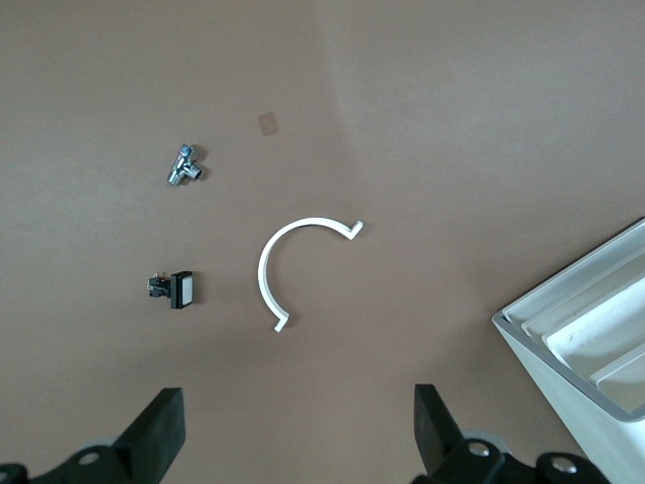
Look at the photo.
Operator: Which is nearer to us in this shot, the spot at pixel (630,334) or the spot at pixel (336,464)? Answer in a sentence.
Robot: The spot at pixel (630,334) is closer to the camera.
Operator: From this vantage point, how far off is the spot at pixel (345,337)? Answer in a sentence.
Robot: Its depth is about 58.5 centimetres.
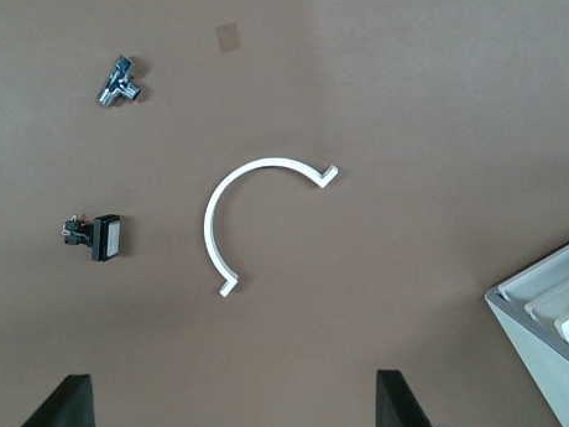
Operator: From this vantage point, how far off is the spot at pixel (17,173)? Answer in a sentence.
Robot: Its depth is about 55.0 centimetres.
